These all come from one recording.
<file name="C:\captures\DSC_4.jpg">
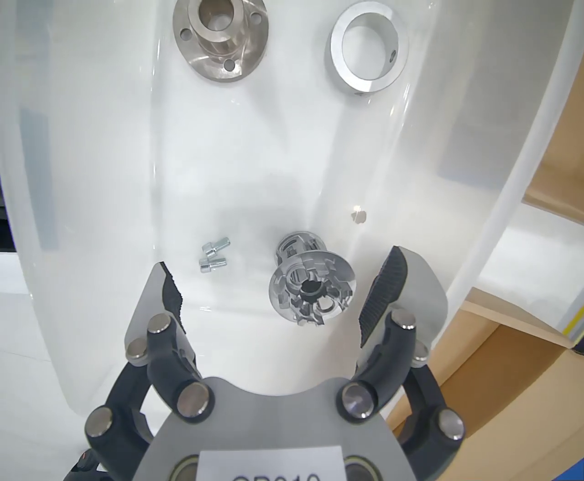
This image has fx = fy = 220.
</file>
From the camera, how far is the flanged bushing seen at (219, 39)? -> About 125 mm from the camera.
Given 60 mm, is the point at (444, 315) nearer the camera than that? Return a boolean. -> False
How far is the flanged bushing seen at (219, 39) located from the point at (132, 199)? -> The distance is about 132 mm.
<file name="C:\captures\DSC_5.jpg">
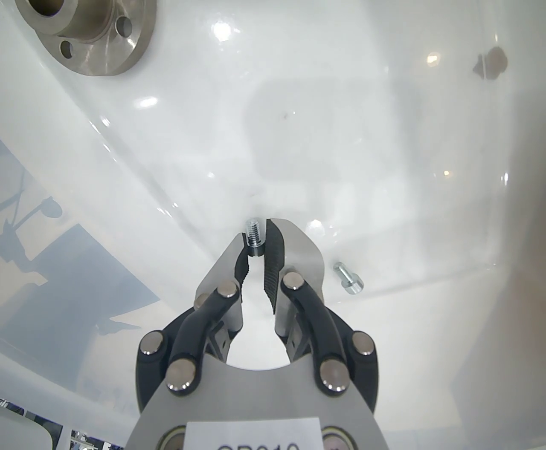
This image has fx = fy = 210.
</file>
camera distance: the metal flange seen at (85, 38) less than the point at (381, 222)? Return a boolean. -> True
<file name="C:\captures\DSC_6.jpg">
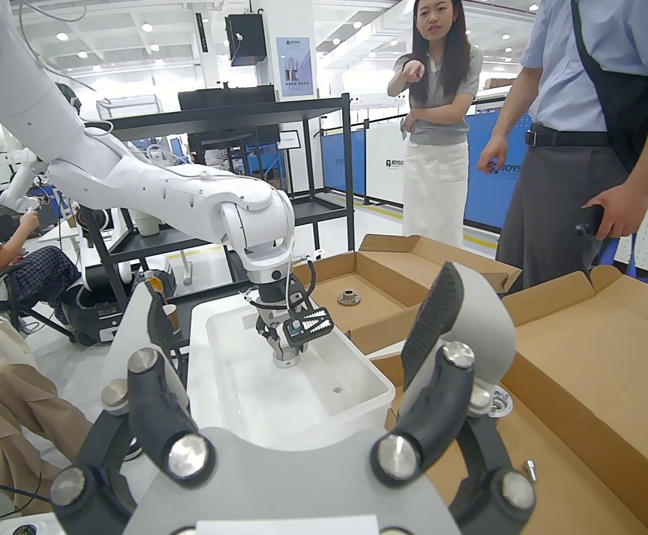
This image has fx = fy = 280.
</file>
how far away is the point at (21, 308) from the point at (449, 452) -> The distance is about 1657 mm.
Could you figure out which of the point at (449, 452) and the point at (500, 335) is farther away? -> The point at (449, 452), I'd say.
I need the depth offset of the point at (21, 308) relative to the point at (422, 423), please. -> The point at (21, 308) is 1010 mm farther back.
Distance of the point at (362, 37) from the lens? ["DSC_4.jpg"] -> It's 137 mm away.
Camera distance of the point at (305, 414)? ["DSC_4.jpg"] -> 54 mm, roughly.
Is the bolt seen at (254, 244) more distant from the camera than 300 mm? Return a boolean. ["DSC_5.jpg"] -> False
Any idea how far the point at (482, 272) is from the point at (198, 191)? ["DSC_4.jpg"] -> It comes to 301 mm.
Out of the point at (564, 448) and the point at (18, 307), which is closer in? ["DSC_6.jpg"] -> The closer one is the point at (564, 448).
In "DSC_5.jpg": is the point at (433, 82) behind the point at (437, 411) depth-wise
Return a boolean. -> False
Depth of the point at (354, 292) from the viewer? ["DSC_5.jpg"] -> Its depth is about 147 mm.
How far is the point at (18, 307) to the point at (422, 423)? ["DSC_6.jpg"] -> It's about 1664 mm.
